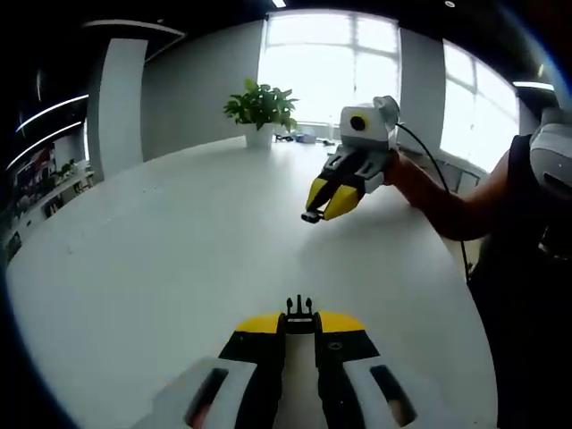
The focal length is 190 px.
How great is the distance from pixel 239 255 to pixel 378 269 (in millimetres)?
151

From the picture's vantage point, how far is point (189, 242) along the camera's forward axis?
0.684 feet

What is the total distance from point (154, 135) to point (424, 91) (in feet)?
13.654

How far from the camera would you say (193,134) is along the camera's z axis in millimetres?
2323

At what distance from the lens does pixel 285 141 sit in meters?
1.128

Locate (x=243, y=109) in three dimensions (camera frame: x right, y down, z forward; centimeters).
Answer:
(-24.8, -56.0, 78.4)

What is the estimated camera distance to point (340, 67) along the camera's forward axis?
5.397 feet

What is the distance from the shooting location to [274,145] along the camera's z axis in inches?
37.63

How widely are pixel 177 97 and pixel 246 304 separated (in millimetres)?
3292

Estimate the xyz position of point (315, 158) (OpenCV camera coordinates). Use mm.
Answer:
(79, -243, 678)

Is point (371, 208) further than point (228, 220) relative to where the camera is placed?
Yes

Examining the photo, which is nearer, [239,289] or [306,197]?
[239,289]

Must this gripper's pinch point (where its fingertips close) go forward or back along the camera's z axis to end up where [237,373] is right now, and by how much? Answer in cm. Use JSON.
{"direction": "back", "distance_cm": 7.7}

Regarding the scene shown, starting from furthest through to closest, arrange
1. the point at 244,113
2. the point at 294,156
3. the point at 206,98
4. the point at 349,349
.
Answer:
the point at 206,98, the point at 244,113, the point at 294,156, the point at 349,349

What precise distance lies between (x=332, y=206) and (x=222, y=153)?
0.698 m

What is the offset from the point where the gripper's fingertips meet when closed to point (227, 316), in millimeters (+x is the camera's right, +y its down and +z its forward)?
(-50, 24, 7)

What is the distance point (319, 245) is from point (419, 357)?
0.163 m

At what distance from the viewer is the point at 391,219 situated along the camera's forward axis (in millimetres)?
287

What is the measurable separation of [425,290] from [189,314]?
229 millimetres

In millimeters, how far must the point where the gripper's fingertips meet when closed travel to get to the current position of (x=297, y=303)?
18

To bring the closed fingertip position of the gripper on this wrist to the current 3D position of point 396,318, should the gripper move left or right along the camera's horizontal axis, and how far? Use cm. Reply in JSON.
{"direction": "right", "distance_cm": 9.1}

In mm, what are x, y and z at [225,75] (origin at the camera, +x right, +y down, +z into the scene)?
(-915, -1982, 1827)

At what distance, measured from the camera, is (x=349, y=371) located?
1.90 inches

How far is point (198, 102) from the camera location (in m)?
2.056

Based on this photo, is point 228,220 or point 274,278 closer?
point 274,278

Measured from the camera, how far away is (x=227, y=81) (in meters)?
1.873

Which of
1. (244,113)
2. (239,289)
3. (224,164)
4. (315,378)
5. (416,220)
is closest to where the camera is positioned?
(315,378)
